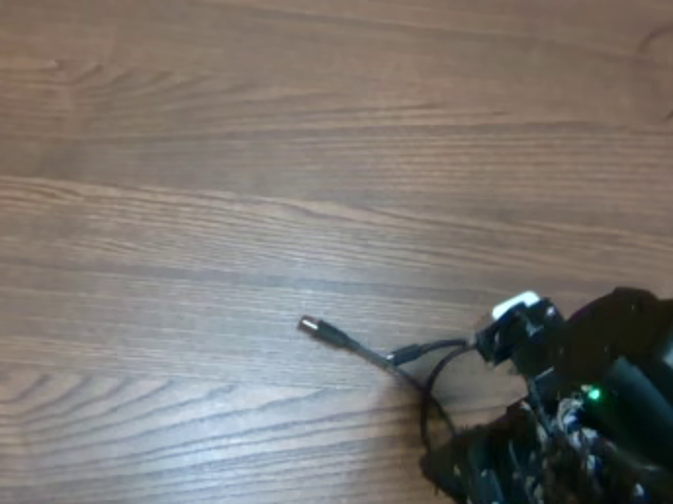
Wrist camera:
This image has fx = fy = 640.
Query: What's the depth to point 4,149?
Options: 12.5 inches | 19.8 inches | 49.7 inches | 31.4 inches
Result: 19.8 inches
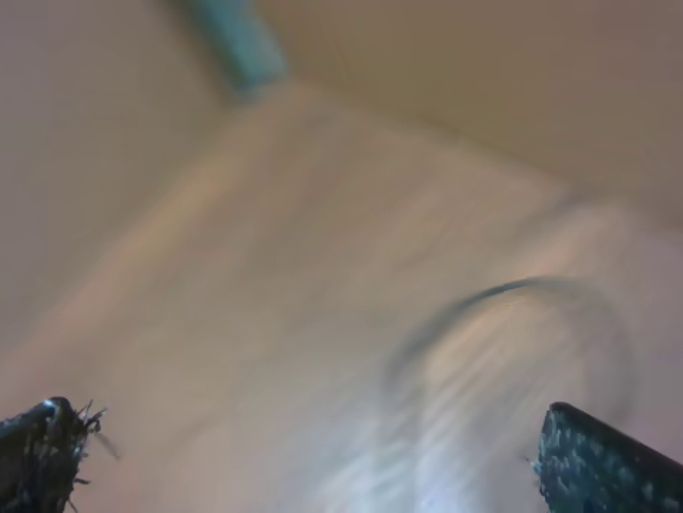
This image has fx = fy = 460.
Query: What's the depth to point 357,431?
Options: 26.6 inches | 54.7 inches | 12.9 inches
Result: 12.9 inches
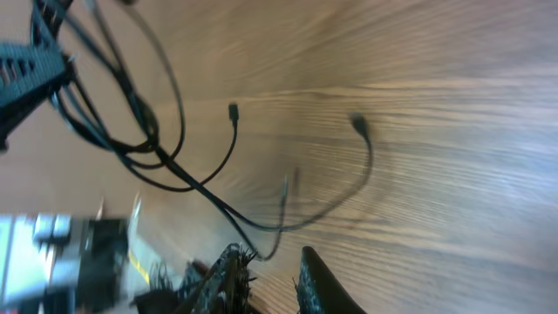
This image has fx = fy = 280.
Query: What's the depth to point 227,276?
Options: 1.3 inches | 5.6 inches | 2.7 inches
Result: 2.7 inches
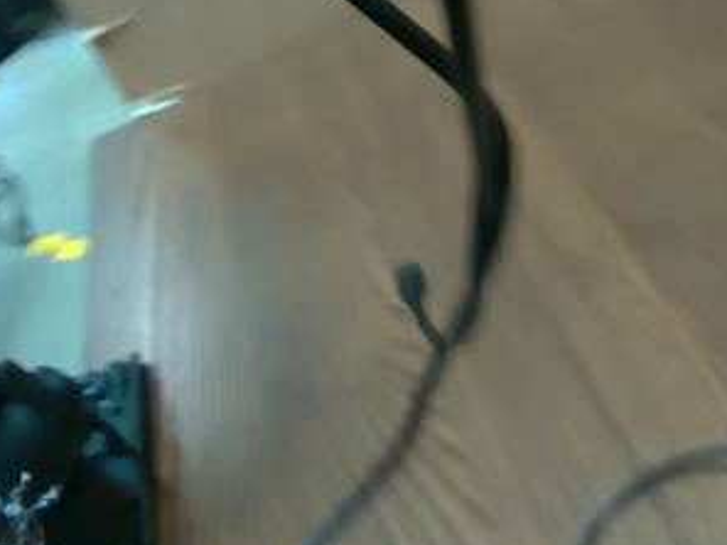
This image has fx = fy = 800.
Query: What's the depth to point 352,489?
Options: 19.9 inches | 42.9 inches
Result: 19.9 inches
